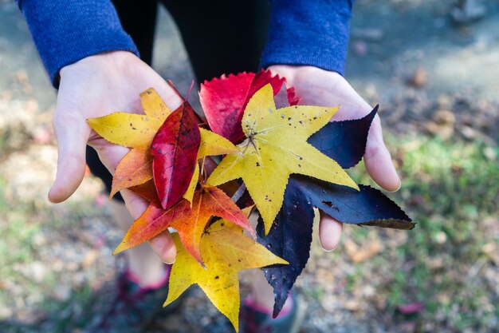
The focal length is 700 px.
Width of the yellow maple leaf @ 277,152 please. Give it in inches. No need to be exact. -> 4 inches
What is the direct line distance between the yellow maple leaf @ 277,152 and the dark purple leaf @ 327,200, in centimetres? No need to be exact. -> 5 centimetres
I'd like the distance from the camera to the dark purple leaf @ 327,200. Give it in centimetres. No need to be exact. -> 53 centimetres
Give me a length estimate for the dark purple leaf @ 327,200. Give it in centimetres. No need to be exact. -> 18 centimetres
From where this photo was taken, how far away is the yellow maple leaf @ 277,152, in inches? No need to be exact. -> 21 inches
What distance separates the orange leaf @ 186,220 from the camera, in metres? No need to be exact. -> 0.51 metres
